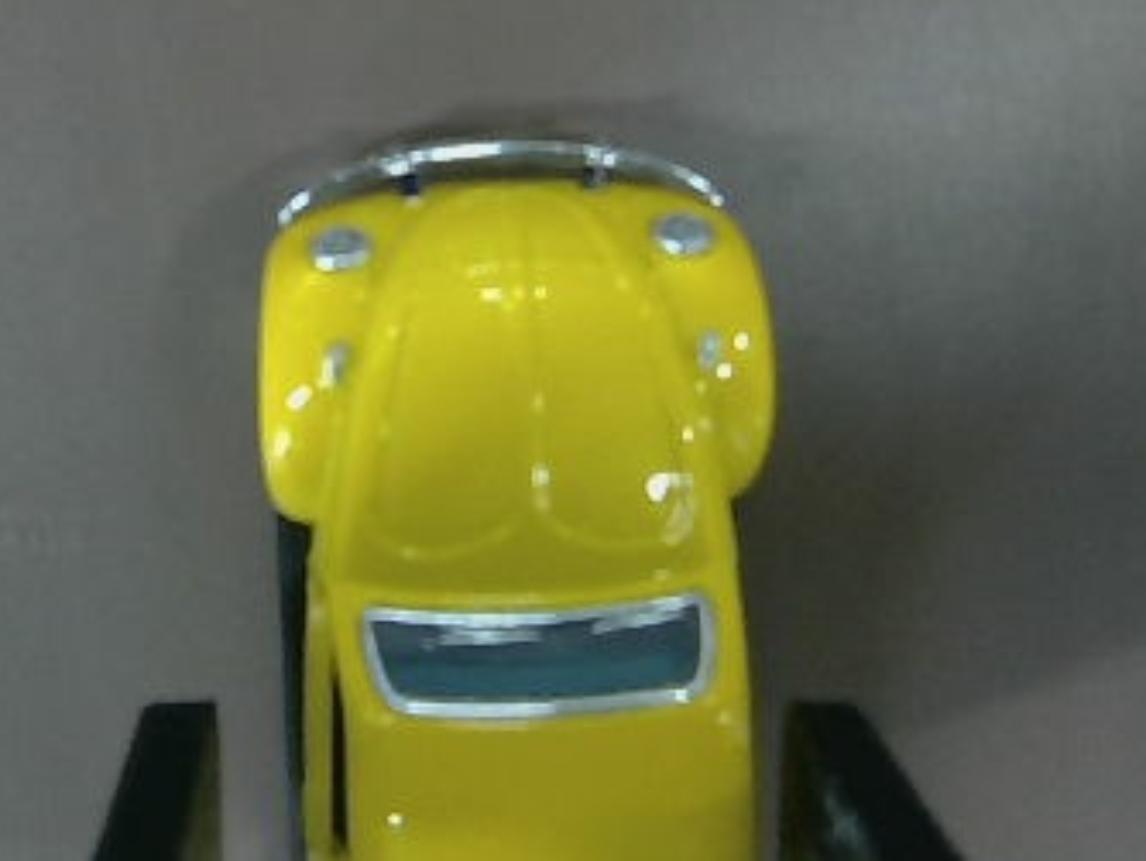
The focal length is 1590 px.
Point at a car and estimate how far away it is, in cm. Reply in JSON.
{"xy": [512, 351], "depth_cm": 14.4}
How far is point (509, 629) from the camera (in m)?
0.142
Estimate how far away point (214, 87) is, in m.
0.163
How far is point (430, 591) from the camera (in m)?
0.143
